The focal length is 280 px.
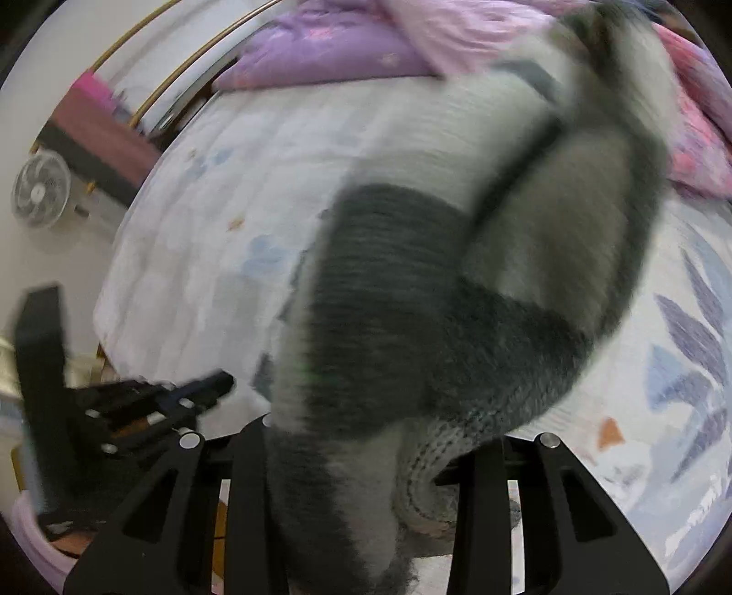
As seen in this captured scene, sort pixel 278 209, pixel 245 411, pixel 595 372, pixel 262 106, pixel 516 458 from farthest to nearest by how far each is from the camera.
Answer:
pixel 262 106
pixel 278 209
pixel 245 411
pixel 595 372
pixel 516 458

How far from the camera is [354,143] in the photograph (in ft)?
1.330

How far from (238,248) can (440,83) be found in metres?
0.467

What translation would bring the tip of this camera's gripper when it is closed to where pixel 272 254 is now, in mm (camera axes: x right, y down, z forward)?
(-131, -99, 252)

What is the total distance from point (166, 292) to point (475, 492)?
0.596m

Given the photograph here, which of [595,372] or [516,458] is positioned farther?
[595,372]

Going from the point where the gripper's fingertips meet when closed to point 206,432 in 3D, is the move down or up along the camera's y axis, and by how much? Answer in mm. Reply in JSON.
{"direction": "down", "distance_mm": 162}

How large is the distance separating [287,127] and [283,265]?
1.096 feet

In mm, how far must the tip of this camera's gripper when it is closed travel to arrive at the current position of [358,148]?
382

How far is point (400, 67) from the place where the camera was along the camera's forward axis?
1.383 feet

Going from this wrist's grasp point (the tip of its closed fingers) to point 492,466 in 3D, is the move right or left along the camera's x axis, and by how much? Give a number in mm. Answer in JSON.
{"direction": "right", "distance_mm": 31}

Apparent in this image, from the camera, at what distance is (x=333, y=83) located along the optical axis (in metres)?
0.496

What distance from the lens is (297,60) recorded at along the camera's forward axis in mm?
491

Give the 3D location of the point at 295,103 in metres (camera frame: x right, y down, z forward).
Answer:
(-0.158, -0.444, 0.515)

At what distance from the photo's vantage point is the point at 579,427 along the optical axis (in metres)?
0.212

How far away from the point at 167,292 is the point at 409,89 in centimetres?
60.6

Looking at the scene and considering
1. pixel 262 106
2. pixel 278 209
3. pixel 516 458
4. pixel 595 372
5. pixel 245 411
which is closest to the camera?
pixel 516 458

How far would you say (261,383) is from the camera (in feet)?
1.062

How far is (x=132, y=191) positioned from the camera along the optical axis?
3.458 ft

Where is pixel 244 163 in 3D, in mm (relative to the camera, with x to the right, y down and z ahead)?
(-246, -276, 492)

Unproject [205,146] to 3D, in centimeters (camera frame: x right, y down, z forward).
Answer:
(-43.4, -41.4, 59.4)

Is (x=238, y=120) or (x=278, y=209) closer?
(x=278, y=209)

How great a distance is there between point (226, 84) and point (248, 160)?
0.507 m

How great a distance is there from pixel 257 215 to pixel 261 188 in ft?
0.200

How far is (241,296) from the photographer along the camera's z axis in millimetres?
381

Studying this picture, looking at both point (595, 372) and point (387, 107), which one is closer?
point (595, 372)

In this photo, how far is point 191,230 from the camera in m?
0.484
